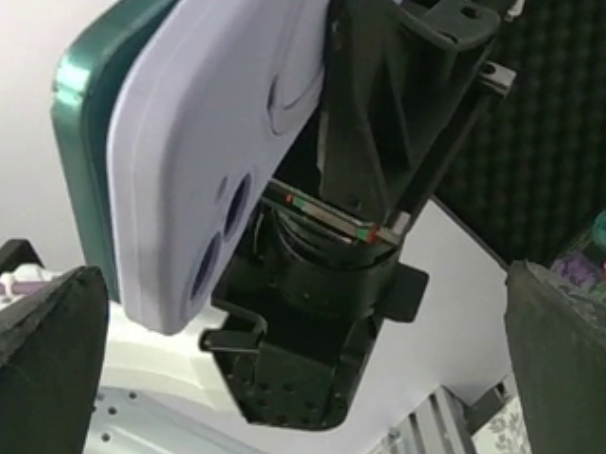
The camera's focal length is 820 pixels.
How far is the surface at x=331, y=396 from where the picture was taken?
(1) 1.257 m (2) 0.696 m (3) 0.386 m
(3) 0.386 m
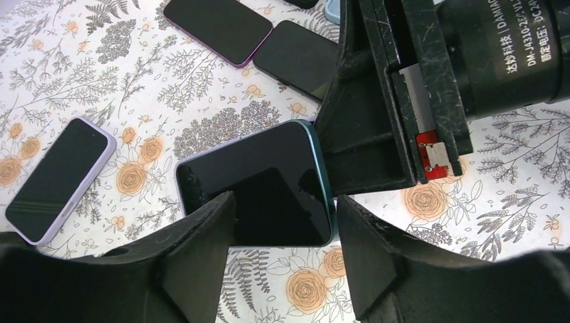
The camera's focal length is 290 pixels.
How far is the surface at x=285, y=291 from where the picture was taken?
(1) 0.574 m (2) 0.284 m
(2) 0.284 m
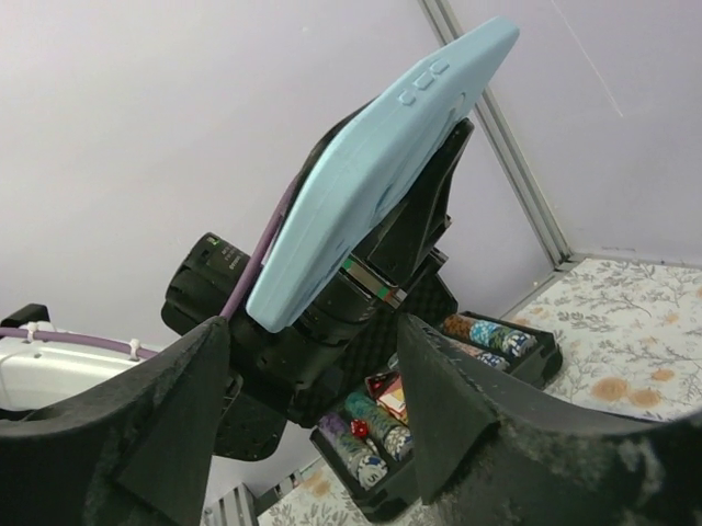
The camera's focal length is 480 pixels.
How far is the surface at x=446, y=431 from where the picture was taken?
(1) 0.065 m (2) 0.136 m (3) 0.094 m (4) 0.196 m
(3) 0.094 m
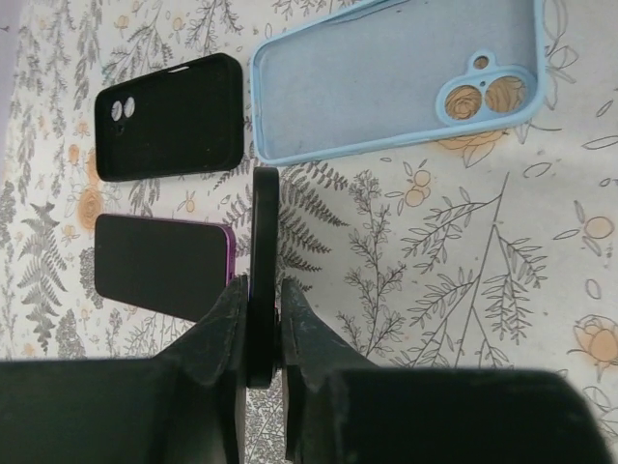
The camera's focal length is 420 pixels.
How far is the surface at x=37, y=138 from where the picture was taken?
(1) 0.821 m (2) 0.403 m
(2) 0.403 m
